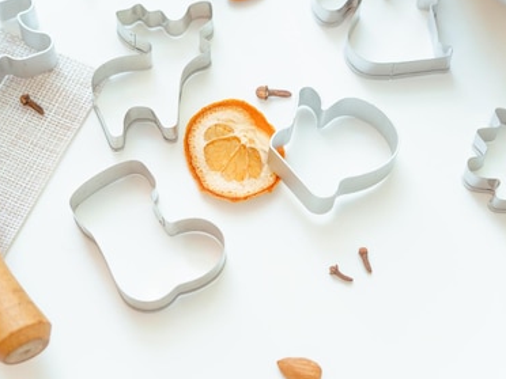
Distance from the dried citrus slice at (x=230, y=150) to the spot at (x=170, y=218) (cm)? Just the number. 4.5
The dried citrus slice at (x=230, y=150) — depth (cm)? Just the number. 82.1
Determine whether the spot at (x=308, y=194) is located at a distance greater than 39 centimetres from the camera. Yep
Estimate how far from the lens the spot at (x=170, y=218) is. I need it in cm. Just the number. 80.7
What's the depth to the spot at (x=10, y=131) (cm)? Just the number. 82.9
Distance, the spot at (x=10, y=131) to the spot at (x=308, y=194) (cm)? Just the number. 15.0
